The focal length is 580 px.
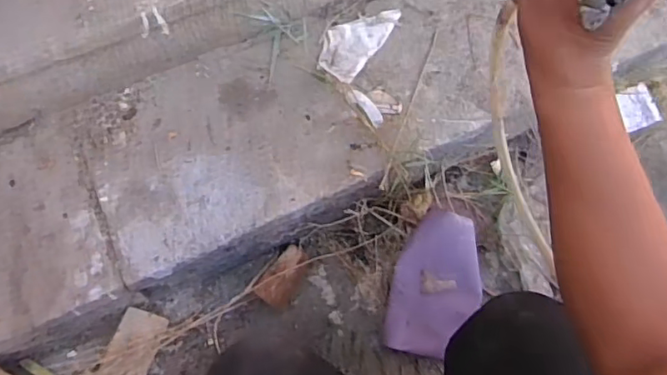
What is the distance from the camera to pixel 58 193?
33.94 inches

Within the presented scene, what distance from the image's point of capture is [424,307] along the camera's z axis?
2.920 feet

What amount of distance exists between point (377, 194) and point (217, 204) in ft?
0.870

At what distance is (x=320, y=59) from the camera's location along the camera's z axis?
0.940m

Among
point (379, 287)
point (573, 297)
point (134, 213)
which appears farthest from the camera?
point (379, 287)

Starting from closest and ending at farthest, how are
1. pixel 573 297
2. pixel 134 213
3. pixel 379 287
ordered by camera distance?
pixel 573 297, pixel 134 213, pixel 379 287

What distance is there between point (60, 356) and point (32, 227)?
0.218 m

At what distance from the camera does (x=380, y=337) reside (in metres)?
0.904

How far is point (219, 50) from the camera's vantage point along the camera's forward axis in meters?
0.954

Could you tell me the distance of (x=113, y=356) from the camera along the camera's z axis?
85.3cm

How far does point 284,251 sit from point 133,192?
249mm

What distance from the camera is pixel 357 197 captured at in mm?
936

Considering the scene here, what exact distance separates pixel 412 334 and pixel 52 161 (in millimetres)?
607

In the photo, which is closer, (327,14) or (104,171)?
(104,171)

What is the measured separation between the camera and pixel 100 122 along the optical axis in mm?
910

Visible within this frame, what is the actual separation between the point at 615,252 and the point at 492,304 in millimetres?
266

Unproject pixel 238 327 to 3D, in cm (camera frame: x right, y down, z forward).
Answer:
(-15.0, 22.4, 92.1)

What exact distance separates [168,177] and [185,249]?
0.118 m

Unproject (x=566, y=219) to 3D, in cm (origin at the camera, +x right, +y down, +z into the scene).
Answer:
(17.7, 2.4, 43.4)

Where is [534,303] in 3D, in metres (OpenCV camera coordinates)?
(0.218, 0.126, 0.620)

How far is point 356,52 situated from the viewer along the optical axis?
3.068ft

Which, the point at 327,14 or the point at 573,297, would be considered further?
the point at 327,14
